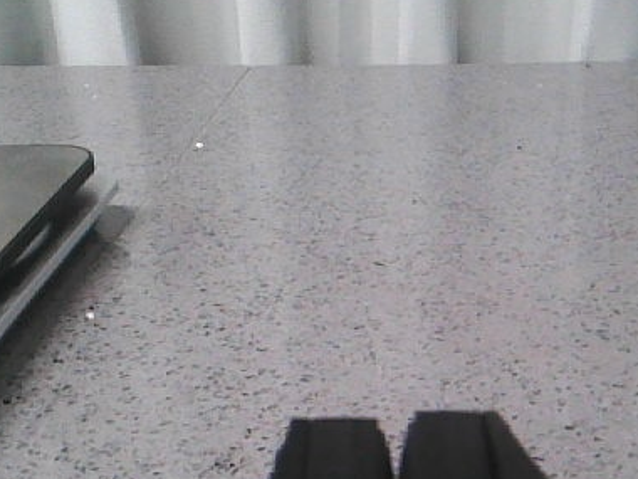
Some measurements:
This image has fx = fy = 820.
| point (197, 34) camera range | 713 millimetres. |
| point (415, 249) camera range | 366 millimetres. |
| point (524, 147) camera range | 485 millimetres. |
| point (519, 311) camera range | 313 millimetres. |
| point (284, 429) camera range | 256 millimetres. |
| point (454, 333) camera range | 301 millimetres. |
